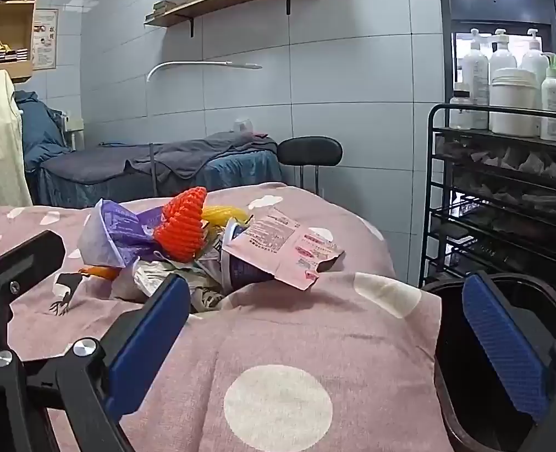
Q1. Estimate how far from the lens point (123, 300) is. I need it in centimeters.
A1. I'd estimate 33 cm.

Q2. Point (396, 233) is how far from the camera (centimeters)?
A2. It's roughly 151 cm from the lens.

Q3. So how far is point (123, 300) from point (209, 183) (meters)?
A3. That's roughly 0.90 m.

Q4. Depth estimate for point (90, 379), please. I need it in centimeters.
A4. 7 cm from the camera.

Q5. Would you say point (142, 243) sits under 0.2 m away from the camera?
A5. No.

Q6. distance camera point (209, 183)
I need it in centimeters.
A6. Around 120 cm.

